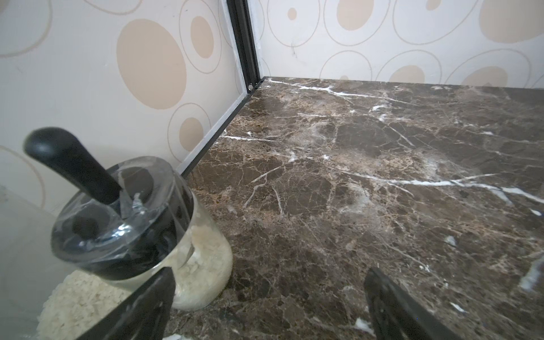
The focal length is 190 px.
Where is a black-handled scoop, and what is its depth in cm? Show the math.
Position in the image: (71, 165)
Edges: (65, 178), (85, 148)
Size in the image = sqrt((85 - 65)**2 + (178 - 148)**2) = 36 px
Physical size ~ 1.4 cm
Depth = focal length * physical size / size in the image = 190 * 1.4 / 36 = 7.4 cm
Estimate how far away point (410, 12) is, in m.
0.303
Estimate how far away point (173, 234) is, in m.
0.099
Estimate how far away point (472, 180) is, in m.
0.196
